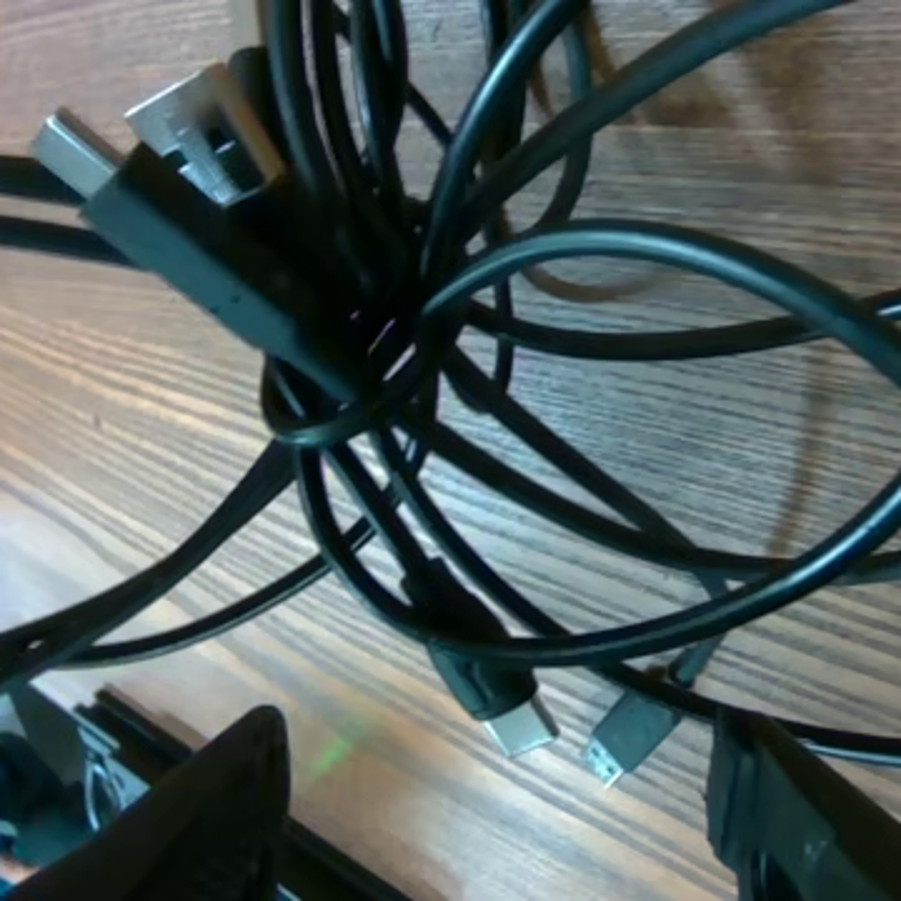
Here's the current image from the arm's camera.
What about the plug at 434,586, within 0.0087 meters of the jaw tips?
No.

